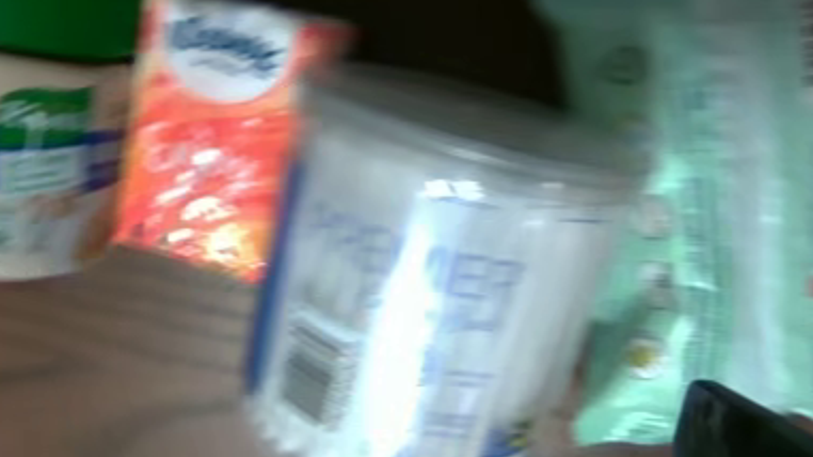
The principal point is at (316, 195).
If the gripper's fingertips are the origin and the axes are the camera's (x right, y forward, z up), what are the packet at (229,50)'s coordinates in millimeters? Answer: (-22, 81, 72)
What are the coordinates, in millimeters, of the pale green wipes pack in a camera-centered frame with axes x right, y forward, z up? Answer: (96, 153, 36)
